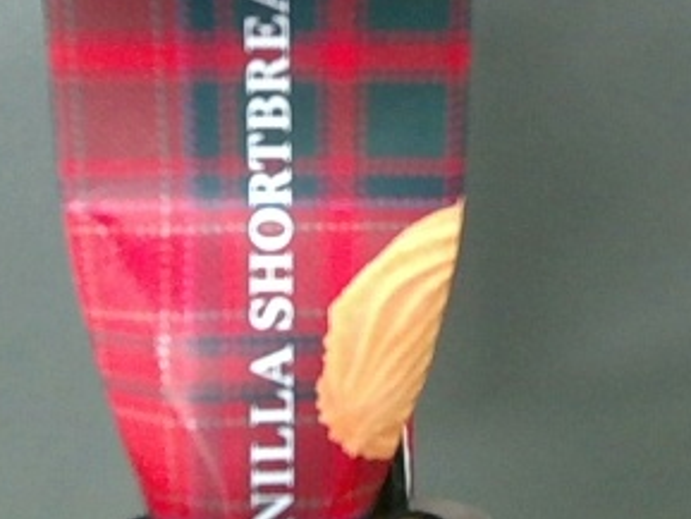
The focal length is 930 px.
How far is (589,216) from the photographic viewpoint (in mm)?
361

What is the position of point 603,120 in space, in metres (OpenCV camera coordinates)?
(0.098, -0.053, 0.347)

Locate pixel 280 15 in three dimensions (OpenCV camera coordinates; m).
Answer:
(-0.006, -0.024, 0.088)

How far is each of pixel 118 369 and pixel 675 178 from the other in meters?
0.303

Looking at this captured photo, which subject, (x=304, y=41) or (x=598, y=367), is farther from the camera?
(x=598, y=367)

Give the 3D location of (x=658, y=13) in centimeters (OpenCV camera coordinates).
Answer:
(11.6, -9.1, 33.2)

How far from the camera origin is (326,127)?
3.64 inches

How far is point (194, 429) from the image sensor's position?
0.100 m

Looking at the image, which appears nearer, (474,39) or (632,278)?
(474,39)

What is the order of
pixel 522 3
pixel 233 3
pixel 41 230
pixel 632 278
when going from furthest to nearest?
pixel 632 278 > pixel 41 230 > pixel 522 3 > pixel 233 3

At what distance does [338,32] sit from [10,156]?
0.277 meters

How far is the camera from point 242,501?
0.102m

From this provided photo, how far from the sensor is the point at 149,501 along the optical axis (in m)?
0.105

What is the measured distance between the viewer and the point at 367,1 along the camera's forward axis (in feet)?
0.289

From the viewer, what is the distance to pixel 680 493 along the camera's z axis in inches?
16.26

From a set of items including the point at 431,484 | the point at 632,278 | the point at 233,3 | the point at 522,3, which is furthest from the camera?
the point at 431,484

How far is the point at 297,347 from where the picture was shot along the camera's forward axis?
0.099 metres

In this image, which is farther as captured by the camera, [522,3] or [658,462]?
[658,462]

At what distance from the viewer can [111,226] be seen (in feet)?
0.309

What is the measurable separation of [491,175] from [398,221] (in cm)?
26.3

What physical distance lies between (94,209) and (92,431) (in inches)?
12.16

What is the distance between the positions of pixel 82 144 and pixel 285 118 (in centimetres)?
2.0

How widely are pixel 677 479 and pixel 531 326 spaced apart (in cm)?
10.2
